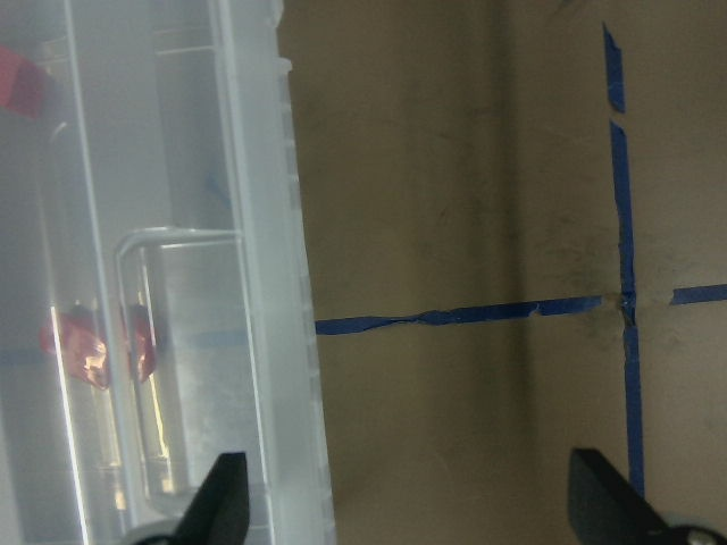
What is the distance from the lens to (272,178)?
0.558ft

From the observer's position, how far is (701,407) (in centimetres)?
34.3

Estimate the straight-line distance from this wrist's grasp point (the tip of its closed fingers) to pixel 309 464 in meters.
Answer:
0.04

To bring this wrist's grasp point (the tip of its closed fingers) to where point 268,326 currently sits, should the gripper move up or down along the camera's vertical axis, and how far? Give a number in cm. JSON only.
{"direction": "up", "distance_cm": 4.1}

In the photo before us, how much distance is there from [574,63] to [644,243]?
0.12 m

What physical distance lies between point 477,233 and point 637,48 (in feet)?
0.49

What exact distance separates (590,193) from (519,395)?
138mm

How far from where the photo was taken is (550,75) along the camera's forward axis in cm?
32.6

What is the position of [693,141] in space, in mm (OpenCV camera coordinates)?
(203, -80, 329)

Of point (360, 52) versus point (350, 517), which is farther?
point (350, 517)

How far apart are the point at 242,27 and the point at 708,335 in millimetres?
336

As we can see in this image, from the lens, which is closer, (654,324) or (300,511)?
(300,511)

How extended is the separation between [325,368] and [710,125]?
0.29m

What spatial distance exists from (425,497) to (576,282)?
0.570 feet

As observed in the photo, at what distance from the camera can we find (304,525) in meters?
0.18

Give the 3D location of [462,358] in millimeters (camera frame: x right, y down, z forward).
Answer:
(60, 58, 342)

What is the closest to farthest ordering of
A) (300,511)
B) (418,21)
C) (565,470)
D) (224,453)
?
(224,453)
(300,511)
(418,21)
(565,470)

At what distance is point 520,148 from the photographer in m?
0.33

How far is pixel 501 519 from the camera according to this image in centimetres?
35.1

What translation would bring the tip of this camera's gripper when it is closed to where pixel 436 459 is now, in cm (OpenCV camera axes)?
(3.3, 6.6, 18.8)

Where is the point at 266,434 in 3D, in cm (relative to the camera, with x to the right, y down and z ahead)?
(-3.5, 5.6, 17.6)

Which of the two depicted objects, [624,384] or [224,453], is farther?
[624,384]

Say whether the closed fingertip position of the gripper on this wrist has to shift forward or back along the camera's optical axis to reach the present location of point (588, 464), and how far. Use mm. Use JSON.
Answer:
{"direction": "back", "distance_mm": 26}

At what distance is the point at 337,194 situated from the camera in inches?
13.15

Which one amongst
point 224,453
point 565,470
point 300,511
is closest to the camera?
point 224,453

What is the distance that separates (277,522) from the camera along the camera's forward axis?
0.18 meters

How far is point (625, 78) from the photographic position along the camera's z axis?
0.33 meters
